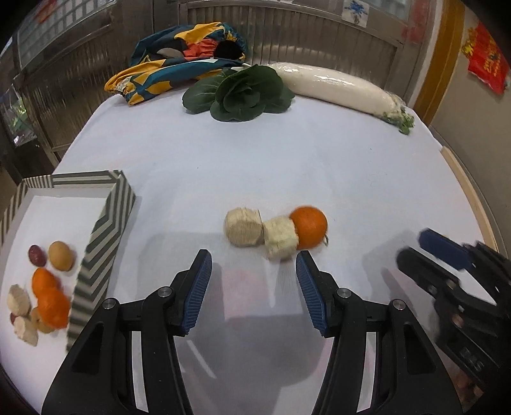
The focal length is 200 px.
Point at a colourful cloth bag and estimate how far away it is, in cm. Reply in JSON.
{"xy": [182, 64], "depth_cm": 28.0}
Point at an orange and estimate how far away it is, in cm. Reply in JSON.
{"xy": [309, 227], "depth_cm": 12.6}
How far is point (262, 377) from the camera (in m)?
0.090
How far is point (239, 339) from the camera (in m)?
0.106
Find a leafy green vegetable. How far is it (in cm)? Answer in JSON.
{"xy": [246, 92], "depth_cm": 26.1}
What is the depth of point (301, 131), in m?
0.245
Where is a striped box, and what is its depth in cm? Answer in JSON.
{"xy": [105, 223], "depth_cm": 11.5}
